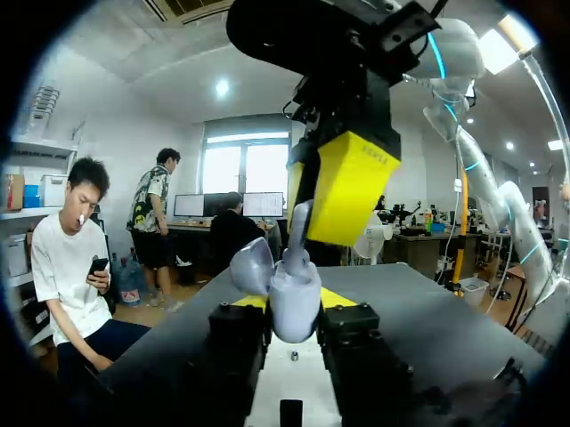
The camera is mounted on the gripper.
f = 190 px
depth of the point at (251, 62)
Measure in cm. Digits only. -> 157.9
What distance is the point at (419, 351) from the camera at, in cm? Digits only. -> 18.4
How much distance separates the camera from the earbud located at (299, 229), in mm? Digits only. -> 72
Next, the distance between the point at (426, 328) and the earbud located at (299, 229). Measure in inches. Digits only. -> 14.1
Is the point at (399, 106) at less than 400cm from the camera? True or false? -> true
